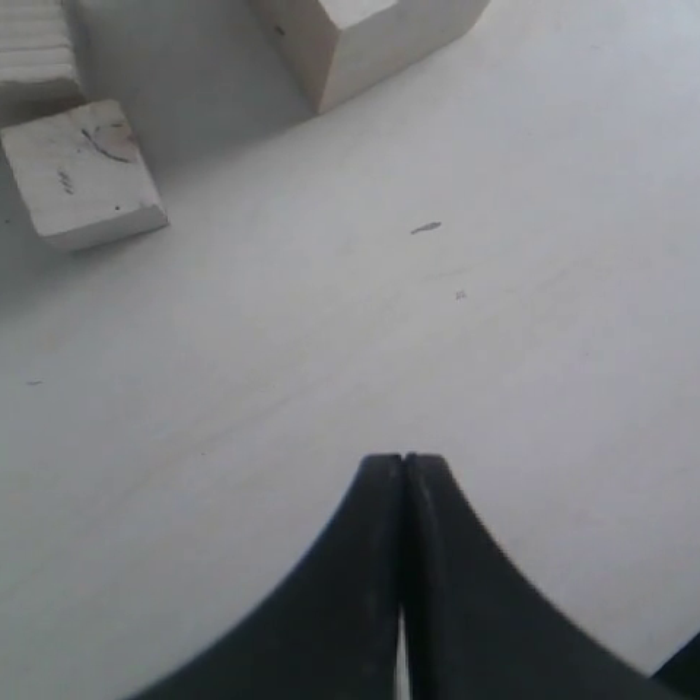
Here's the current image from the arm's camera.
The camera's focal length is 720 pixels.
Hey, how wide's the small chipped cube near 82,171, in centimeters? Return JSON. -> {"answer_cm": 4.0}
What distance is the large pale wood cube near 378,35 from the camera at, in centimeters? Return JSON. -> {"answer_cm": 24.8}
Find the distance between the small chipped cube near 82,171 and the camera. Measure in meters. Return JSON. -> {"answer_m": 0.244}
